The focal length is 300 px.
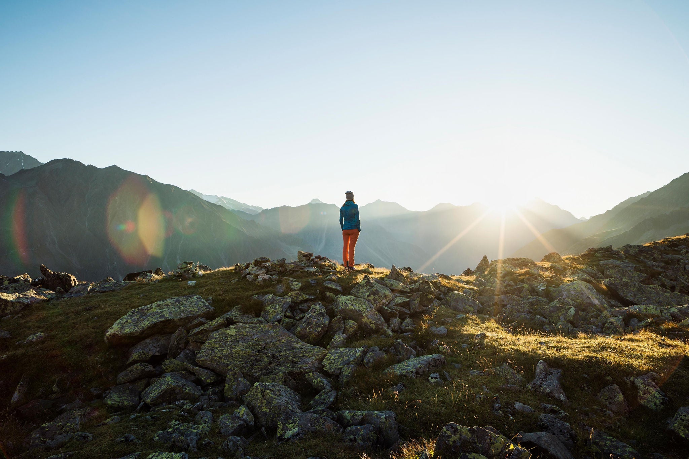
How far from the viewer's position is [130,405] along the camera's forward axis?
36.4ft

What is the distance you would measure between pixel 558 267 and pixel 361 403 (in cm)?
2465

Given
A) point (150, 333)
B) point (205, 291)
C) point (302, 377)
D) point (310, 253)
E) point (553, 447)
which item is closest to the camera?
point (553, 447)

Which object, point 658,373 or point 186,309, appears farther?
point 186,309

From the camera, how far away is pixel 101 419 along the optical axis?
32.9ft

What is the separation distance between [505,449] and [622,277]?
83.6ft

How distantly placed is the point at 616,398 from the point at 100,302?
78.5 feet

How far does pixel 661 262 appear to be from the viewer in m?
25.6

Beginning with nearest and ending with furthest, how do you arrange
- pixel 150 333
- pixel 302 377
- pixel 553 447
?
pixel 553 447
pixel 302 377
pixel 150 333

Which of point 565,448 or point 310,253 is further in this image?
point 310,253

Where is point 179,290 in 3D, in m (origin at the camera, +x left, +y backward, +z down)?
(10.39, -19.19, 3.86)

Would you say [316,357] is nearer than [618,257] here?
Yes

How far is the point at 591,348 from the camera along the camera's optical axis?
1091 centimetres

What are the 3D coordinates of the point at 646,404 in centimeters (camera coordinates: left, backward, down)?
(-799, -805, 463)

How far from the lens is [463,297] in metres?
18.8

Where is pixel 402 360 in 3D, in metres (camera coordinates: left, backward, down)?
(-2.22, -11.59, 4.99)

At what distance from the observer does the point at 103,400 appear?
1141cm

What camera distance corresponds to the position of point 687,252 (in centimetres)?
2756

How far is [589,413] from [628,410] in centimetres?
108

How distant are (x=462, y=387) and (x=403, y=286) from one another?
9.86 m

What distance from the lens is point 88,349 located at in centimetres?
1386

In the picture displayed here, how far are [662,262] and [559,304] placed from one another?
54.3ft

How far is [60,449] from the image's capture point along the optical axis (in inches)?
327
